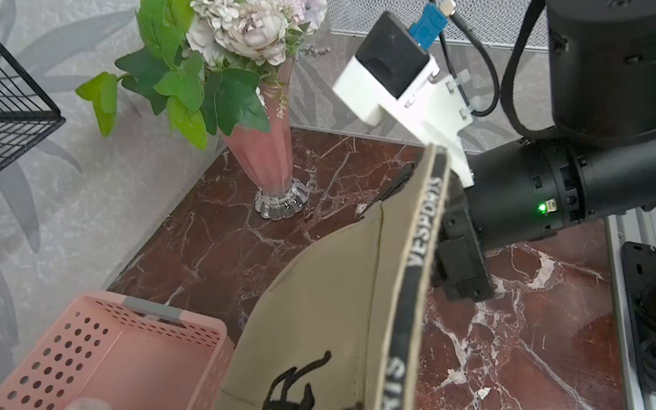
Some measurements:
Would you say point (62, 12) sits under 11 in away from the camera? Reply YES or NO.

NO

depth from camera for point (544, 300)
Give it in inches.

16.0

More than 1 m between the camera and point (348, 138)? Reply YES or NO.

NO

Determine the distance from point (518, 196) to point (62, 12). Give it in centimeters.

59.6

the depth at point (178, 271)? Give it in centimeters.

54.9

